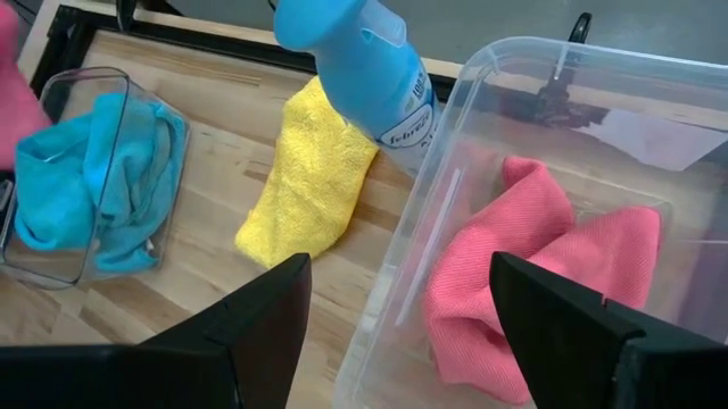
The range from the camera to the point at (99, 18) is 60 centimeters.
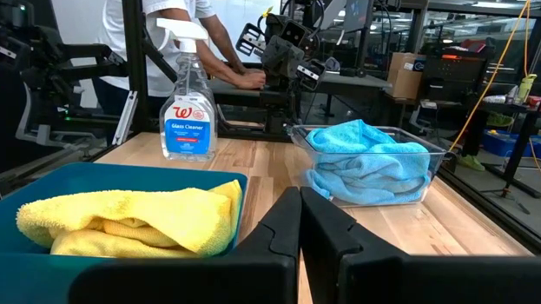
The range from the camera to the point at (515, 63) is 310 centimeters.
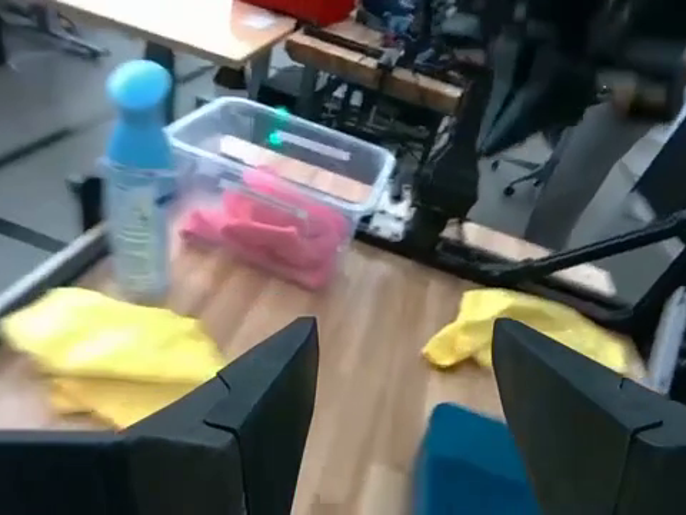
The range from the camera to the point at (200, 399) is 7 centimeters.
